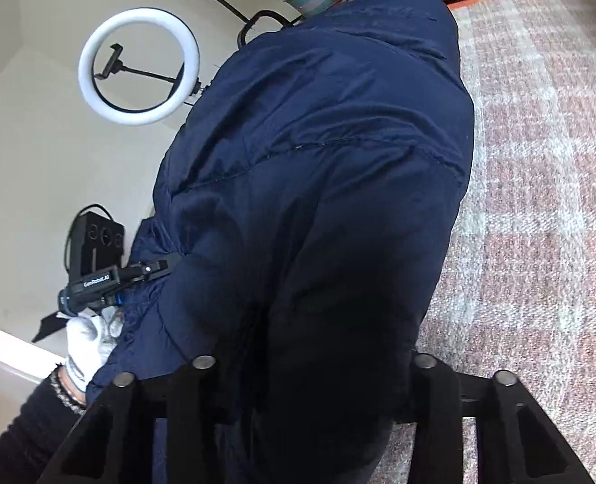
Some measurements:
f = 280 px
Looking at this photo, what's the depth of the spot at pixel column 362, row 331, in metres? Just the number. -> 0.088
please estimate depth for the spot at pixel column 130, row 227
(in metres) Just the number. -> 2.070
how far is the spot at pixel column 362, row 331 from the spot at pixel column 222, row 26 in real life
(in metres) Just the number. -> 1.648
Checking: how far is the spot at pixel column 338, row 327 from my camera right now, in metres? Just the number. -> 0.090
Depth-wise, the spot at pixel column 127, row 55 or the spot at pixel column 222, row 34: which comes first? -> spot at pixel column 222, row 34
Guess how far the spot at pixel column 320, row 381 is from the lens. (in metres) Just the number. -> 0.083
